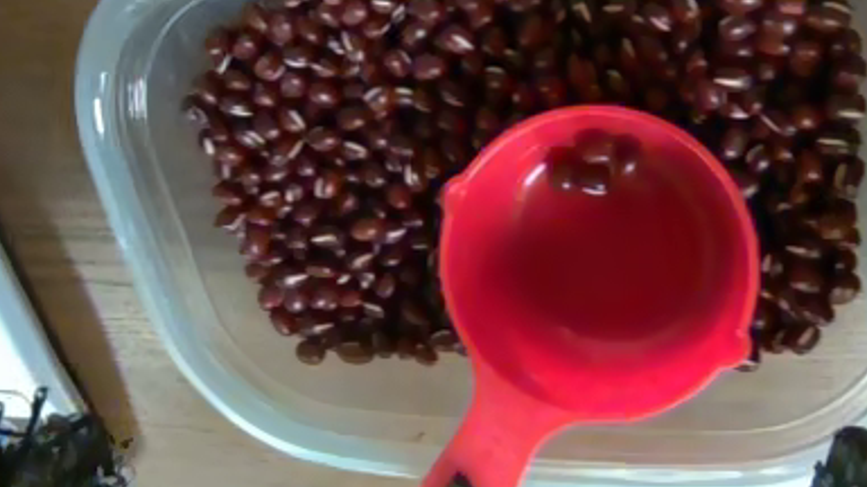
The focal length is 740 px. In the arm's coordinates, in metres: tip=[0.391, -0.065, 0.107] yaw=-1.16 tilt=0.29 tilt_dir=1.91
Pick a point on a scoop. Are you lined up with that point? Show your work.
Scoop: at (599, 285)
Going straight down, the gripper lands at: (562, 246)
Offset right in the picture ≈ 0.008 m
Offset up in the picture ≈ -0.007 m
Picture right, in the arm's axes = (cos(yaw), sin(yaw)) = (cos(-1.16), sin(-1.16)) = (0.399, -0.917)
Picture up, in the arm's axes = (-sin(yaw), cos(yaw)) = (0.917, 0.399)
Move = offset right × picture right + offset up × picture up = 0.008 × (0.399, -0.917) + (-0.007) × (0.917, 0.399) = (-0.003, -0.010) m
New position = tip + move = (0.391, -0.065) + (-0.003, -0.010) = (0.388, -0.075) m
Length of the move = √((-0.003)² + (-0.010)²) = 0.010 m
Lined up (within 0.02 m)? 0.010 < 0.02, so yes
